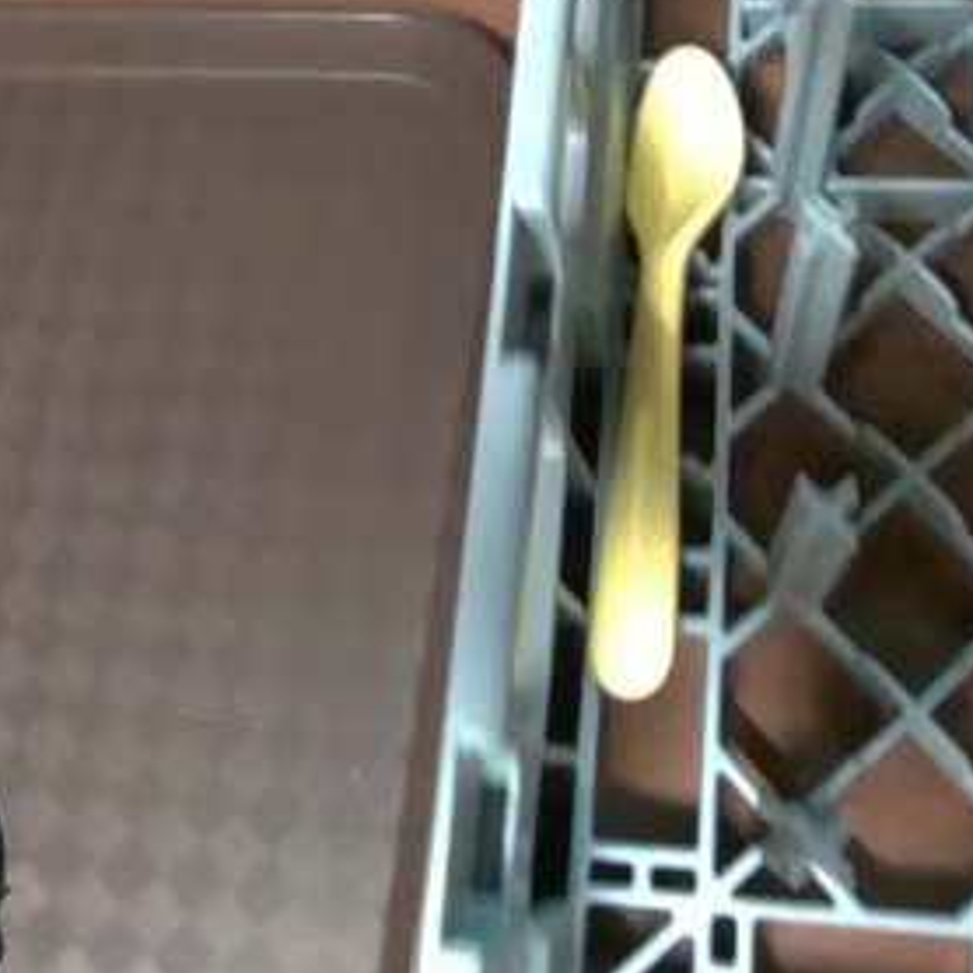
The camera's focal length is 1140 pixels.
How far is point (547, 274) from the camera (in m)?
0.218
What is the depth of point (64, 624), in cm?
29.7
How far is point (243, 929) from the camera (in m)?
0.269
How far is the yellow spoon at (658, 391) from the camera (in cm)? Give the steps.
Real size ≈ 16.1 cm
Edge pixels: (620, 698), (701, 49)
Apparent size = √((701 - 620)² + (698 - 49)²) = 654 px
Distance from the camera = focal length × real size / apparent size = 1140 × 16.1 / 654 = 28.1 cm
